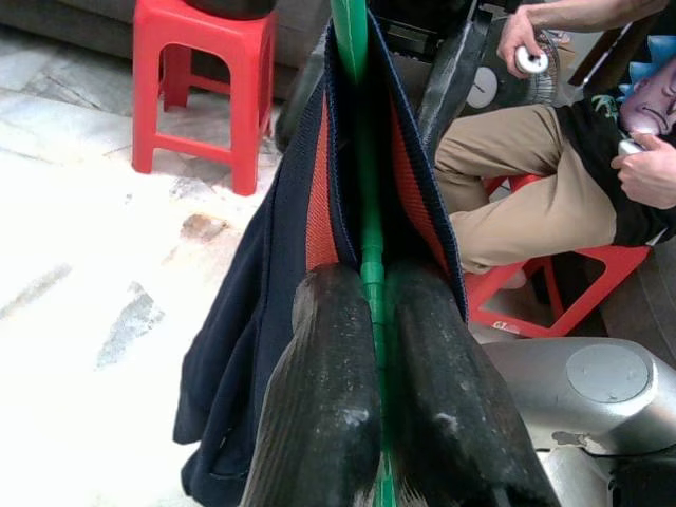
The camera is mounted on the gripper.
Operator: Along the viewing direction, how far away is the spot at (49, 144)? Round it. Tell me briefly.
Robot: The distance between the lens and the spot at (49, 144) is 114cm.
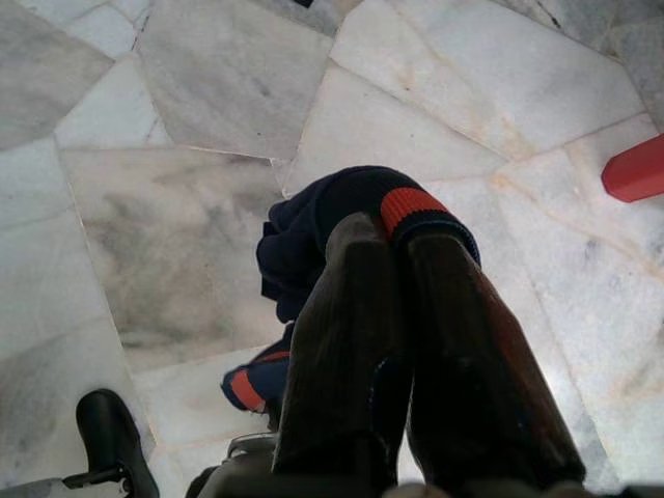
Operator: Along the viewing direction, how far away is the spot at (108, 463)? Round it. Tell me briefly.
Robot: The distance between the lens and the spot at (108, 463) is 55cm.
